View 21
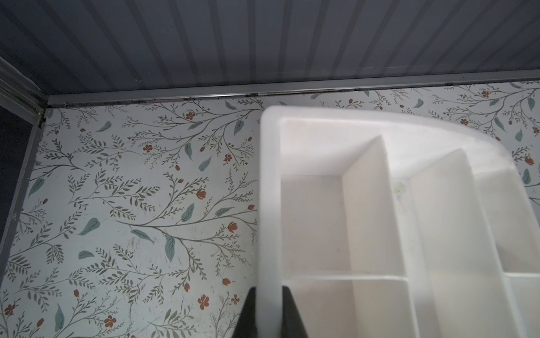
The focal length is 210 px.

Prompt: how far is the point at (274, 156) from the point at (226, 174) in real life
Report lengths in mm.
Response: About 270 millimeters

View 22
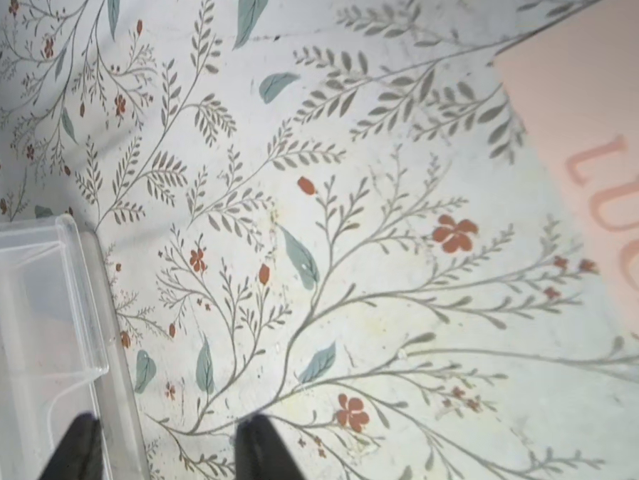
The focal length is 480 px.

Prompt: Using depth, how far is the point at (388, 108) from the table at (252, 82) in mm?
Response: About 71 millimeters

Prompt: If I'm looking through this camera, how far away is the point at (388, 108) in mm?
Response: About 207 millimeters

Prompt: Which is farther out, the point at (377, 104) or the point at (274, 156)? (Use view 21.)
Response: The point at (377, 104)

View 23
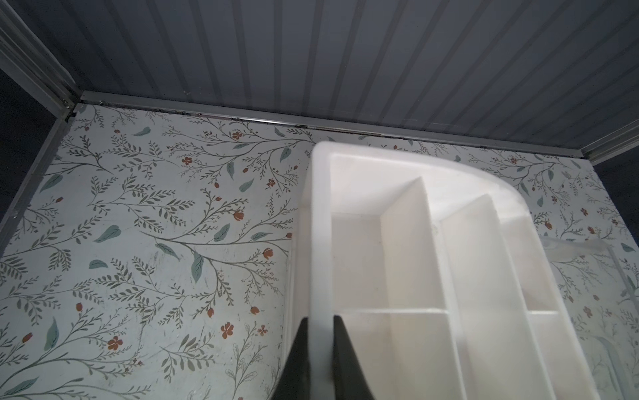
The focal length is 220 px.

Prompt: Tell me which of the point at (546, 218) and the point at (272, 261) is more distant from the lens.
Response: The point at (546, 218)

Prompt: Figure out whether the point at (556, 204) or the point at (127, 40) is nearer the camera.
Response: The point at (127, 40)

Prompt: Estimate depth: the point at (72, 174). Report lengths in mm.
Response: About 336 millimeters

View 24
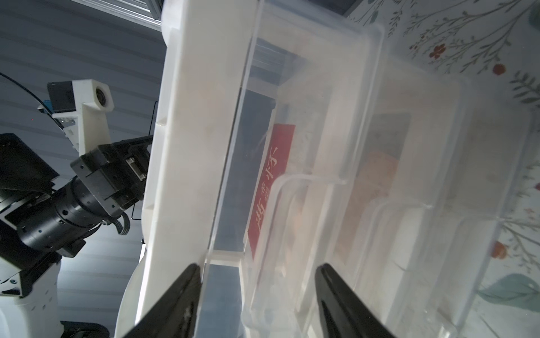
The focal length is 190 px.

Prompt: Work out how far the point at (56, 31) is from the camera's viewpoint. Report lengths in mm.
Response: About 541 millimeters

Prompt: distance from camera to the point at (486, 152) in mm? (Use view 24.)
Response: About 147 millimeters

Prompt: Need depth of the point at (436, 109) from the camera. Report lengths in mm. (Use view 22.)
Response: About 199 millimeters

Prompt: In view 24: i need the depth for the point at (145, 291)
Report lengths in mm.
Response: About 97 millimeters

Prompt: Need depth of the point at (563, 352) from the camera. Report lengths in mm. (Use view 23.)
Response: About 130 millimeters

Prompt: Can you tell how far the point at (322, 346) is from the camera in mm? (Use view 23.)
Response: About 79 millimeters

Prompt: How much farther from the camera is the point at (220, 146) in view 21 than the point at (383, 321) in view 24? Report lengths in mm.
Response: 252 millimeters

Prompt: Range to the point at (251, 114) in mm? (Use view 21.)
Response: About 408 millimeters

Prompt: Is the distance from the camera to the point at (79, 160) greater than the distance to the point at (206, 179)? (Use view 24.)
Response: Yes

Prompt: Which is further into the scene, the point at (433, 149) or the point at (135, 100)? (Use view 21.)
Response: The point at (135, 100)

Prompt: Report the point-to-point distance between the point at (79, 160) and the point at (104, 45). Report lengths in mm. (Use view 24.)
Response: About 584 millimeters

